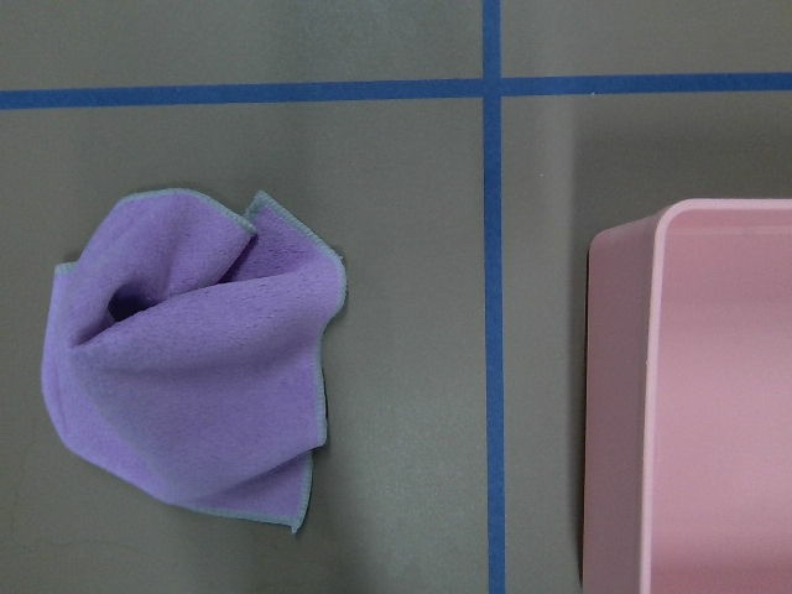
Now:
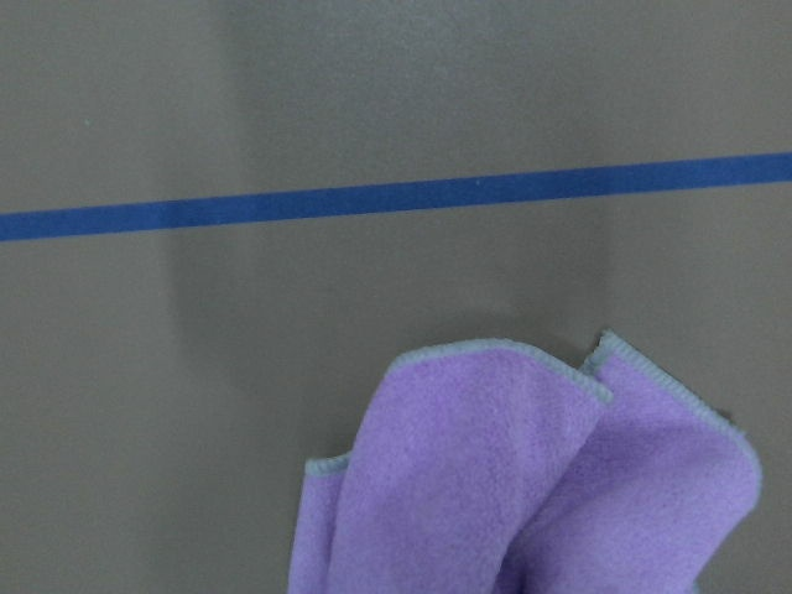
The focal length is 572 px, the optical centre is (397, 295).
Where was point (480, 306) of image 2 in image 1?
[180, 171]
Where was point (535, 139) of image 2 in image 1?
[214, 63]
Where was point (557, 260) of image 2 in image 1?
[229, 143]
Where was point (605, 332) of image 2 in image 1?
[259, 190]
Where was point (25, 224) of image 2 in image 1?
out of view
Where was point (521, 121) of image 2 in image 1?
[205, 52]
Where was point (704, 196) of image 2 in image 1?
[321, 106]
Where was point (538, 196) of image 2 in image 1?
[217, 100]
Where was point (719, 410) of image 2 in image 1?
[332, 245]
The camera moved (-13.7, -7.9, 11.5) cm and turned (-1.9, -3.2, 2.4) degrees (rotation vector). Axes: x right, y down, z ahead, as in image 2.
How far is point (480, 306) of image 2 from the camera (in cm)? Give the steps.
Match in image 1: (180, 171)
Lens distortion: small
With the camera's turn undone = (180, 171) rotated by (1.9, 3.2, -2.4) degrees = (209, 162)
Shift in x = 209 - 480 = -271 px
Pixels from centre = 209 - 397 = -188 px
Depth = (focal length · move right - pixels from centre · move ahead) / shift = (572 · (-13.7) - (-188) · 11.5) / (-271) = (-7836.4 - (-2162)) / (-271) = -5674.4 / (-271) = 20.9 cm
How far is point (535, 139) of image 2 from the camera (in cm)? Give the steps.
Match in image 1: (214, 63)
Lens distortion: small
With the camera's turn undone = (214, 63) rotated by (1.9, 3.2, -2.4) degrees = (237, 52)
Shift in x = 237 - 535 = -298 px
Pixels from centre = 237 - 397 = -160 px
Depth = (focal length · move right - pixels from centre · move ahead) / shift = (572 · (-13.7) - (-160) · 11.5) / (-298) = (-7836.4 - (-1840)) / (-298) = -5996.4 / (-298) = 20.1 cm
